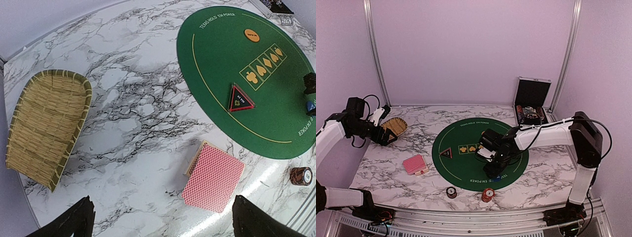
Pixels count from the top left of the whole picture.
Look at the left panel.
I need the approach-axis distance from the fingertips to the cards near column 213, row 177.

around 0.116 m

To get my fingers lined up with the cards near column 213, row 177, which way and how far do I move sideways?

right 0.078 m

